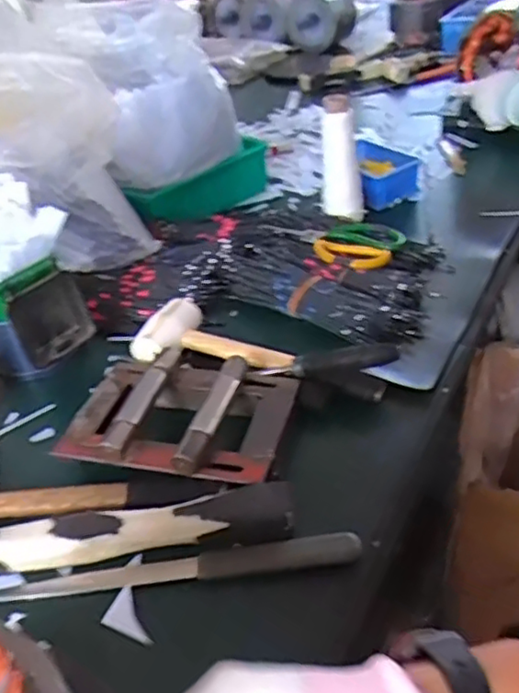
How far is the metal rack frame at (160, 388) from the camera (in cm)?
59.0
